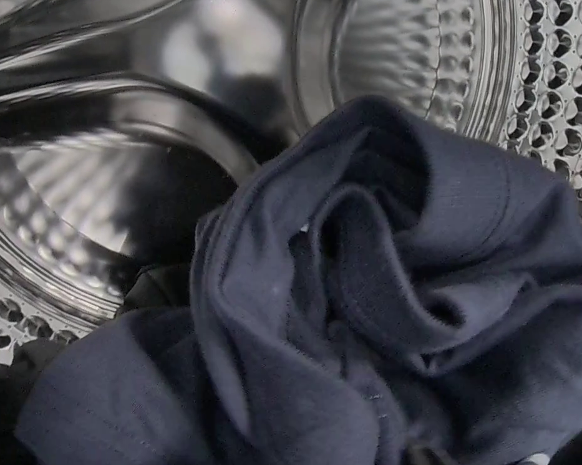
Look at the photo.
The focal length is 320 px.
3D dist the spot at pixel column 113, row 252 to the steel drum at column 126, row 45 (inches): 6.3
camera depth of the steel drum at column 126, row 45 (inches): 7.0
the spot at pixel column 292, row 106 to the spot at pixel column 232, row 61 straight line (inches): 1.9
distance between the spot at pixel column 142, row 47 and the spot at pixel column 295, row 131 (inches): 4.4
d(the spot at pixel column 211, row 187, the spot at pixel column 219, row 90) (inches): 2.7
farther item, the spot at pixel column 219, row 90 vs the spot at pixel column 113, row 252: spot at pixel column 113, row 252
